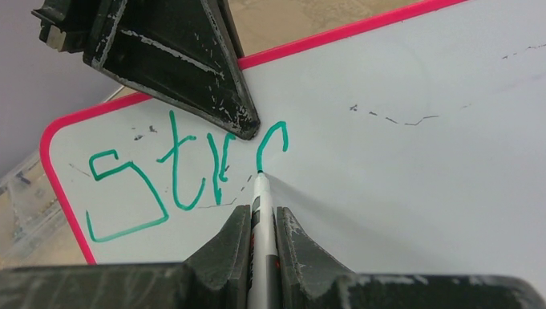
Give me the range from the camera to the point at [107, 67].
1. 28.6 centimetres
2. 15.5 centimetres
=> 2
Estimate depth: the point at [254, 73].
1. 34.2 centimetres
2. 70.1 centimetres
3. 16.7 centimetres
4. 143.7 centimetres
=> 3
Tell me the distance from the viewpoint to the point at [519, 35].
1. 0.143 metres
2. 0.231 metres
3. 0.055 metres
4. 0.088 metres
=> 1
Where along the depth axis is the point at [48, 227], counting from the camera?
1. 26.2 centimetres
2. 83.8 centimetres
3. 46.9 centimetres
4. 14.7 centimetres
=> 3
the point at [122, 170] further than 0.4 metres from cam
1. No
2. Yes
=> 1
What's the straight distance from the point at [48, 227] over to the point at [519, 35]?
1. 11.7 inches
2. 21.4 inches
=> 2
